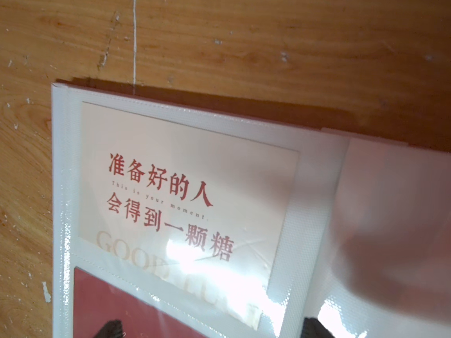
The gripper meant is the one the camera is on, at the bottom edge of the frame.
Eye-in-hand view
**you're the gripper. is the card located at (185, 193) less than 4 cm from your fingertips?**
No.

